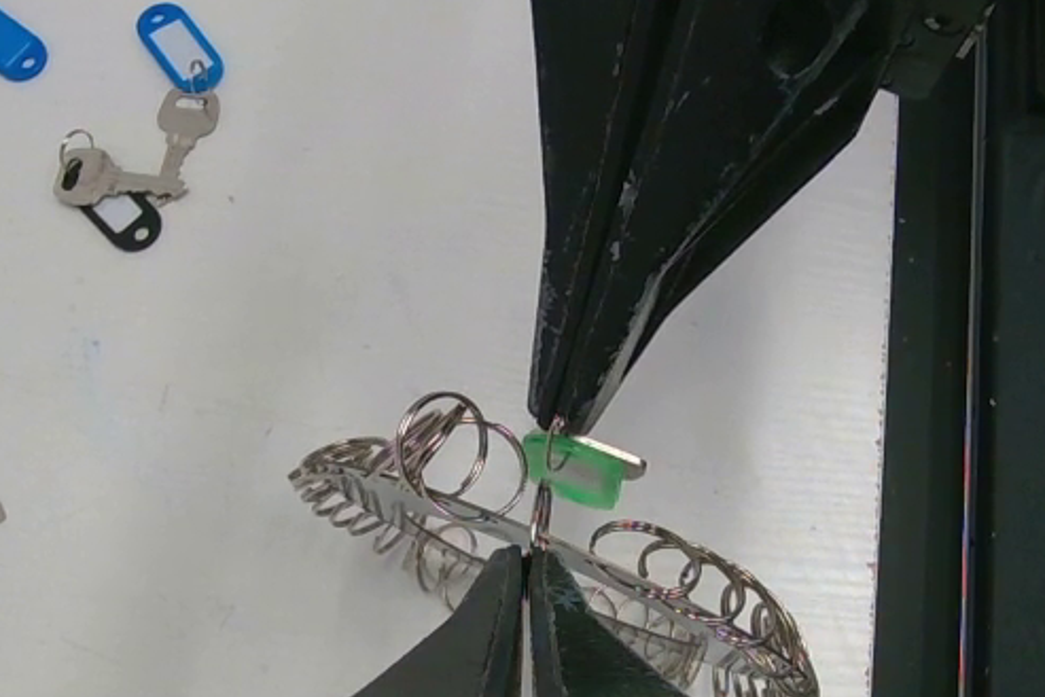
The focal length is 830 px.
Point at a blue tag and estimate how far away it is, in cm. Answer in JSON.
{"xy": [170, 30], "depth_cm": 34.3}
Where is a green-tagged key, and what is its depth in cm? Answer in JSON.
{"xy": [583, 458], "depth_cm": 15.1}
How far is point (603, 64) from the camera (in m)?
0.108
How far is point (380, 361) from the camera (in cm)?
31.3
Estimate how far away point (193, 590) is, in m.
0.298
